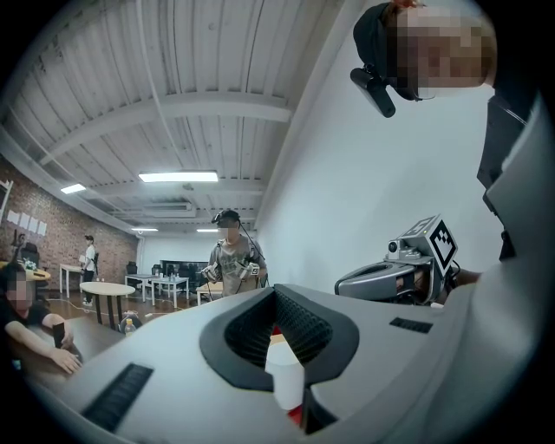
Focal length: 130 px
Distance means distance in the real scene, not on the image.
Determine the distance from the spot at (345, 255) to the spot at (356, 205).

0.34 meters

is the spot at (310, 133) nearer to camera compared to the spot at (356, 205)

no

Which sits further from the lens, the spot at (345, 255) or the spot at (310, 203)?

the spot at (310, 203)

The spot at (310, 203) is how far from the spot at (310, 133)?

0.76 meters

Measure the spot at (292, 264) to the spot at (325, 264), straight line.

0.70 meters

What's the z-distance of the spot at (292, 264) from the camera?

1.65 meters

